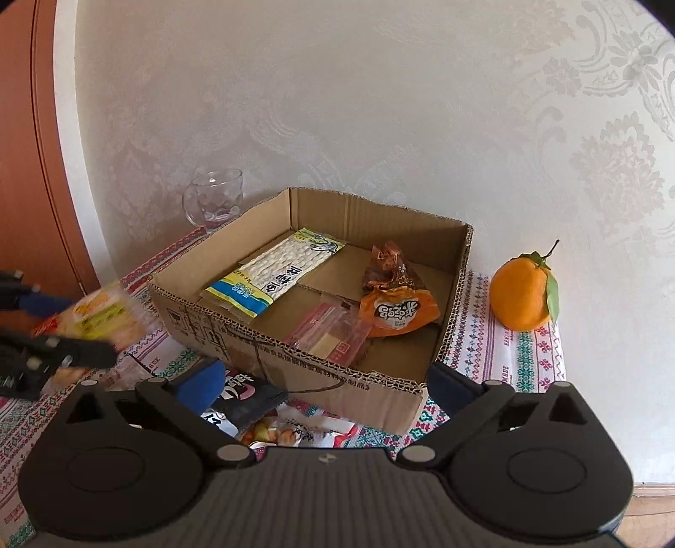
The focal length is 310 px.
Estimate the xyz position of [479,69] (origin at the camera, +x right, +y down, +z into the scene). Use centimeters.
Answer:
(17.0, -24.3, 25.2)

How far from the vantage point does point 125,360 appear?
285 millimetres

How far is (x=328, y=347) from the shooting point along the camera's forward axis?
255 mm

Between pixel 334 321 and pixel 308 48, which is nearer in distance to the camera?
pixel 334 321

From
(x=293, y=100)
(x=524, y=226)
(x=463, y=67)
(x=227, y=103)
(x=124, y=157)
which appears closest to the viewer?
(x=463, y=67)

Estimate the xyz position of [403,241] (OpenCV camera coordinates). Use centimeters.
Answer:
(9.9, -6.1, 39.2)

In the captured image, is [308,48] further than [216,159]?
No

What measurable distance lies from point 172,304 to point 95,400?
19.3 centimetres

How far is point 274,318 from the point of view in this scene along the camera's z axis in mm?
303

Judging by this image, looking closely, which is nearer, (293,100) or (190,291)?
(190,291)

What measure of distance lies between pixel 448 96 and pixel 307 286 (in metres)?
0.28

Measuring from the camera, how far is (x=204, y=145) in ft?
1.55

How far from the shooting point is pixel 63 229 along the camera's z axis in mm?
652

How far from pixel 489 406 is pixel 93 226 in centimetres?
104.6

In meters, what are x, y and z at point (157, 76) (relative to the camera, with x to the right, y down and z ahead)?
(-0.312, -0.395, 0.420)

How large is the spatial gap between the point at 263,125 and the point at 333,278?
251 millimetres

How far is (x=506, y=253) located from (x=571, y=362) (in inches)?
9.43

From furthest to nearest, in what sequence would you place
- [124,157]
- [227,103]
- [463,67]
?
[124,157] → [227,103] → [463,67]

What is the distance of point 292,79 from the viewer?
0.35 m

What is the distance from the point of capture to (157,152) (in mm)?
528

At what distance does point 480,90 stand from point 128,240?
0.88 metres

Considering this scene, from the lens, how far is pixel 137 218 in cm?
67.9

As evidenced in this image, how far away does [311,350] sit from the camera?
253 millimetres
